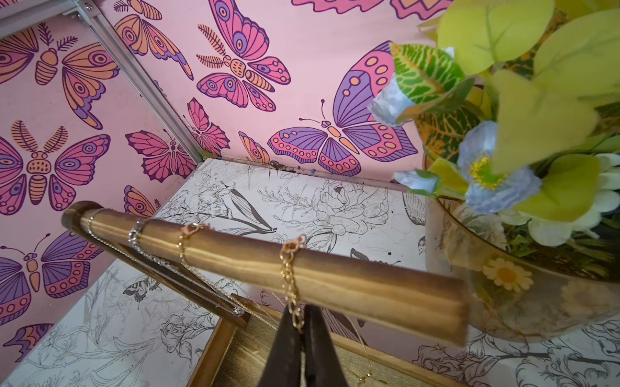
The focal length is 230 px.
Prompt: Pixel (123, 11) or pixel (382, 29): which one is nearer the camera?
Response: Pixel (382, 29)

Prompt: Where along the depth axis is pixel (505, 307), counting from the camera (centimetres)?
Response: 20 cm

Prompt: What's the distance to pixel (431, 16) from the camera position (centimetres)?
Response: 24 cm

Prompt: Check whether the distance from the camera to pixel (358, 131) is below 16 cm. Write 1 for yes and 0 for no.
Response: 0

